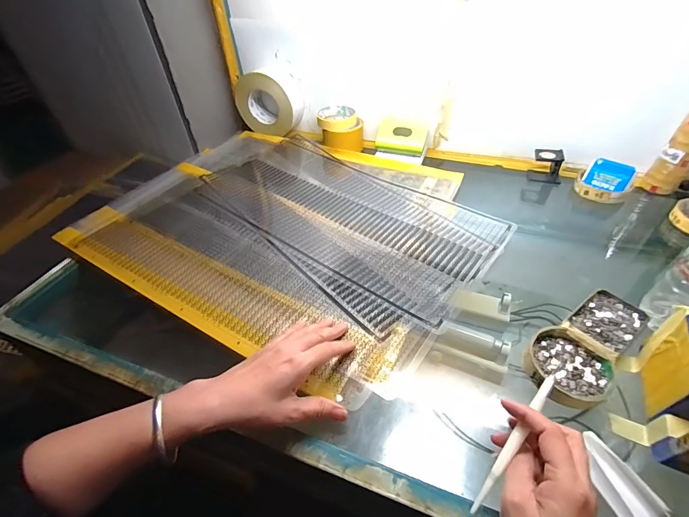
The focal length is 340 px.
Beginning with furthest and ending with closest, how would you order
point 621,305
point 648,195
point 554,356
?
point 648,195, point 621,305, point 554,356

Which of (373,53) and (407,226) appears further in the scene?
(373,53)

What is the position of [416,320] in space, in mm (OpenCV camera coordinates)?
(87, 75, 415)

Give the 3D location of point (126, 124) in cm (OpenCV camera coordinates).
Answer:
(-76.6, -47.2, 120.2)

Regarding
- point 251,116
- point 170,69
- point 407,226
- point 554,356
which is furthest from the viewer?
point 170,69

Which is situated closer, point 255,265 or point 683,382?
point 683,382

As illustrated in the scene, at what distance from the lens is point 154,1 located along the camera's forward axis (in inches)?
32.29

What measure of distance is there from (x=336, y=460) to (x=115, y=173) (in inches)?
50.24

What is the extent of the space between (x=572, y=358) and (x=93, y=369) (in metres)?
0.546

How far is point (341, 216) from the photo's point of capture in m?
0.584

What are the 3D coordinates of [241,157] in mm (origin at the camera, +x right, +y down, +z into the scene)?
(-228, -223, 755)

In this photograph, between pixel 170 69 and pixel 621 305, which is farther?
pixel 170 69

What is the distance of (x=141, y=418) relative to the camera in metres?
0.288

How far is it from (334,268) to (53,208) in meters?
1.014

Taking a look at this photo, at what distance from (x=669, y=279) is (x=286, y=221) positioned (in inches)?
19.93

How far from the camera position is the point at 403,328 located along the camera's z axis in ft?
1.337

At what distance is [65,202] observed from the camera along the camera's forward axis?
1038mm

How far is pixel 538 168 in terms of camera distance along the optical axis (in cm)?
66.5

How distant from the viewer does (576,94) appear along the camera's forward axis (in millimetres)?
644

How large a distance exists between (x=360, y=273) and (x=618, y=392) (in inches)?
16.66

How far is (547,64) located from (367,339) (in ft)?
2.084

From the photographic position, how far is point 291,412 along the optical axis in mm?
316

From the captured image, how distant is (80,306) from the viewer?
56.2 cm
